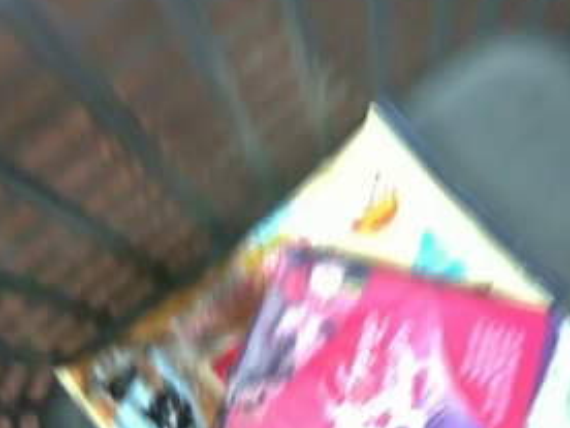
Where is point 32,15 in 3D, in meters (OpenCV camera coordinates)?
(-0.062, -0.049, 0.178)

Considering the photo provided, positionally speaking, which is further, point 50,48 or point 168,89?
point 168,89

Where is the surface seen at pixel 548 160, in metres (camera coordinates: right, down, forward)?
(0.146, -0.030, 0.364)

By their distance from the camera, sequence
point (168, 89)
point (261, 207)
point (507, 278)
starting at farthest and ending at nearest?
point (261, 207)
point (507, 278)
point (168, 89)

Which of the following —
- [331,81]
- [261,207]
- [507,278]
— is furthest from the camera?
[261,207]

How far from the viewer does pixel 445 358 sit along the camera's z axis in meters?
0.26

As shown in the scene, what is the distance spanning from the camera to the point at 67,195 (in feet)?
0.81

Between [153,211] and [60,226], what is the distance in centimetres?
4.5

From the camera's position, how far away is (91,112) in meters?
0.22

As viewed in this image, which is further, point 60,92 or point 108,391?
point 108,391

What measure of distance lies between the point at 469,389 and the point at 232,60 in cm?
15.1

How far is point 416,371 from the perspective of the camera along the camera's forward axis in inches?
10.04

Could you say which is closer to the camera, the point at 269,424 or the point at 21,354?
the point at 269,424

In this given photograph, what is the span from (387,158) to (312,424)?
0.15m

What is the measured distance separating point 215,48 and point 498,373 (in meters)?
0.16

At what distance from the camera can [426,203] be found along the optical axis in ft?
1.12

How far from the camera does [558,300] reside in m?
0.34

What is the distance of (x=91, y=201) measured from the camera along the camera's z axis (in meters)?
0.26

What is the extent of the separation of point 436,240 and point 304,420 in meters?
0.12

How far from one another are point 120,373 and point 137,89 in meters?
0.16

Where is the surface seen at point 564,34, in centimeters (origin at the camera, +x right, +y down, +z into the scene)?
(15.2, -9.7, 36.0)

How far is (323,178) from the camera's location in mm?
348

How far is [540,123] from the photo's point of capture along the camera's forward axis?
0.37 meters
